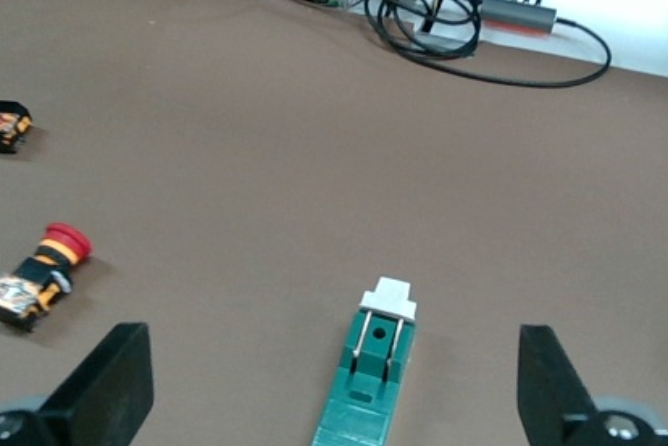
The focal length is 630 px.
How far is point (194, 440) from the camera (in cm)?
40.5
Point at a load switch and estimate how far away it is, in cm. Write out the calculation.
Pixel: (363, 399)
Edges: (333, 379), (398, 398)
Size in the image = √((398 − 333)² + (398 − 379)²) = 68 px
Physical size ≈ 4.4 cm
Distance from the camera = focal length × physical size ÷ size in the image = 630 × 4.4 ÷ 68 = 40.8 cm
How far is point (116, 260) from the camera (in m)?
0.503
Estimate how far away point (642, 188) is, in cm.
60.1
